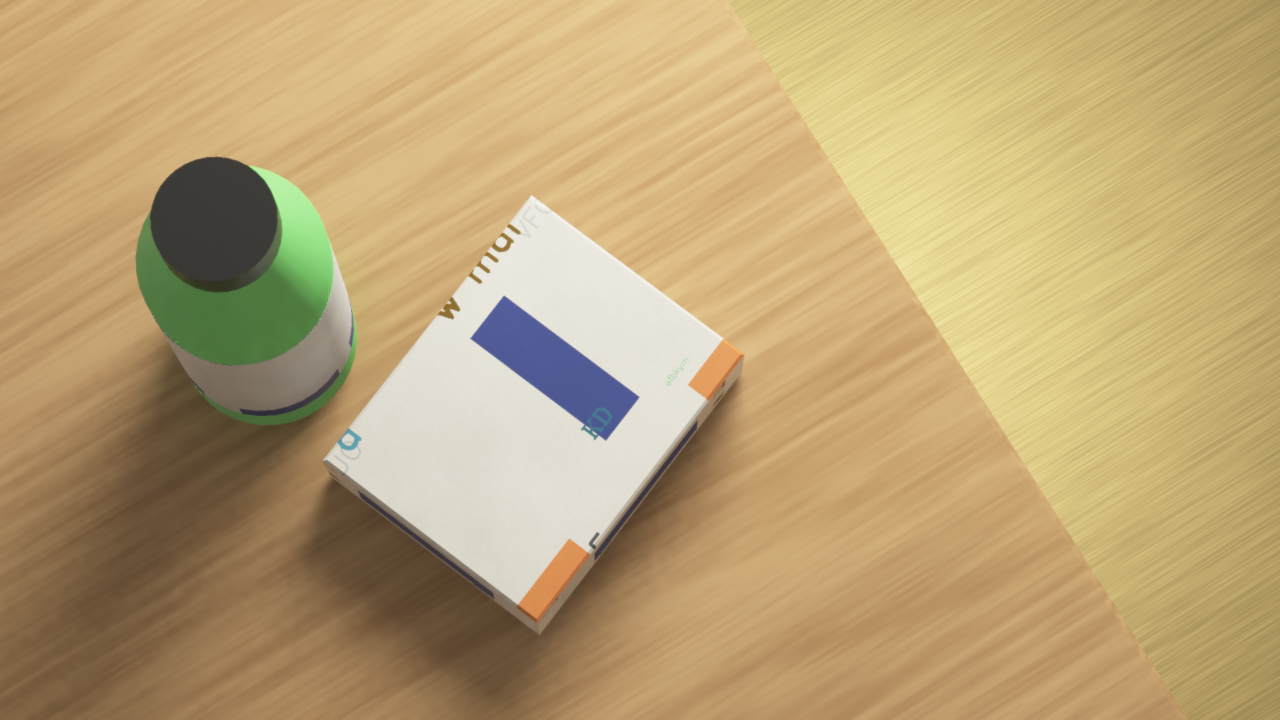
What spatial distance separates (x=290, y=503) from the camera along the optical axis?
1075 millimetres

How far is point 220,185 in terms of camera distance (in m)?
0.940

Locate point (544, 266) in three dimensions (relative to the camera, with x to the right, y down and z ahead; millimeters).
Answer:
(-25, -25, 1060)

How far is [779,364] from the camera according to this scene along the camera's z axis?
1083 millimetres

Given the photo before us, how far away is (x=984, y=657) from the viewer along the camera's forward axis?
1.068 metres

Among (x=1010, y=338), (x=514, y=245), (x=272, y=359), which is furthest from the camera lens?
(x=1010, y=338)

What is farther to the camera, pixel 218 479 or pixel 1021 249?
pixel 1021 249

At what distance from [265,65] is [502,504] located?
0.145m

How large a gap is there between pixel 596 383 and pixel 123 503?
0.133 meters

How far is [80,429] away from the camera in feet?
3.539

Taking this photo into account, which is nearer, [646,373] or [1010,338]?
[646,373]

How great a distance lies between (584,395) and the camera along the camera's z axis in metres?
1.053

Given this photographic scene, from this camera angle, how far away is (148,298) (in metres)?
0.977

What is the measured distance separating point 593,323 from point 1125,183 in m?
0.882

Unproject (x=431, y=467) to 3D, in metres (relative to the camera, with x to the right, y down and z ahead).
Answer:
(-0.055, 0.028, 1.049)

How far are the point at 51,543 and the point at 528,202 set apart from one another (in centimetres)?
15.8

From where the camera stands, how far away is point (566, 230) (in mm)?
1061

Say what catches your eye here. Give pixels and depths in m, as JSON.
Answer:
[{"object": "box", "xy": [534, 414], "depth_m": 1.052}]
